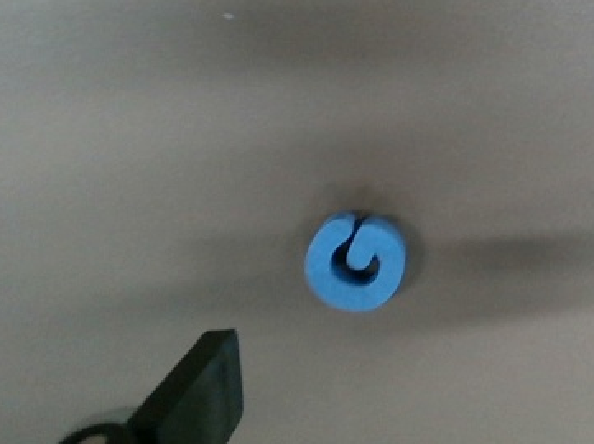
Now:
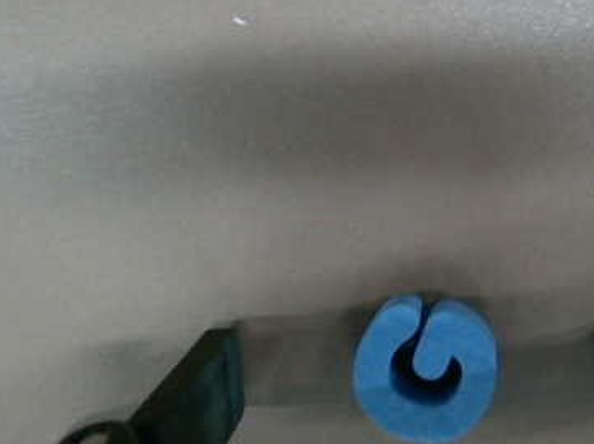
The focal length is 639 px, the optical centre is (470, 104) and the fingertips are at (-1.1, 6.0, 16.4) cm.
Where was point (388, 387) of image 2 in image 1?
[329, 273]
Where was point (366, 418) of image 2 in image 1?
[311, 293]
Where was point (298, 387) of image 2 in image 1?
[263, 271]
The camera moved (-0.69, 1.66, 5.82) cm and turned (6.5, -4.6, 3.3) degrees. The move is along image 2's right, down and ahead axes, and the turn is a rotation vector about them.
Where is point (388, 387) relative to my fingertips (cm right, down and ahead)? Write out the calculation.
In image 1: (329, 273)
Lens distortion: small
Corrected for the turn = (329, 273) rotated by (-6.5, 4.6, -3.3) degrees = (390, 357)
Disparity in y = 357 - 387 = -30 px
Pixels from centre = 357 - 104 = 253 px
Depth = (focal length × move down - pixels from centre × move ahead) / disparity = (639 × 1.66 - 253 × 5.82) / (-30) = (1060.74 - 1472.46) / (-30) = -411.72 / (-30) = 13.7 cm
Right of the camera = (x - centre x) × depth / focal length = (388 - 470) × 13.7 / 639 = -1.8 cm
Down from the camera = (y - centre y) × depth / focal length = (387 - 104) × 13.7 / 639 = 6.1 cm
Offset = (right, down, depth) - fingertips = (-1.8, 6.1, 13.7) - (-1.1, 6.0, 16.4) = (-0.7, 0.1, -2.7) cm
Between the fingers? maybe
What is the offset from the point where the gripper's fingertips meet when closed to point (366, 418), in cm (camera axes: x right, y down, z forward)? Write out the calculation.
In image 1: (311, 293)
Lens distortion: small
Corrected for the turn = (311, 293) rotated by (-6.5, 4.6, -3.3) degrees = (373, 379)
Disparity in y = 379 - 418 = -39 px
Pixels from centre = 379 - 104 = 275 px
Depth = (focal length × move down - pixels from centre × move ahead) / disparity = (639 × 1.66 - 275 × 5.82) / (-39) = (1060.74 - 1600.5) / (-39) = -539.76 / (-39) = 13.8 cm
Right of the camera = (x - centre x) × depth / focal length = (366 - 470) × 13.8 / 639 = -2.2 cm
Down from the camera = (y - centre y) × depth / focal length = (418 - 104) × 13.8 / 639 = 6.8 cm
Offset = (right, down, depth) - fingertips = (-2.2, 6.8, 13.8) - (-1.1, 6.0, 16.4) = (-1.1, 0.8, -2.6) cm
Between the fingers? maybe
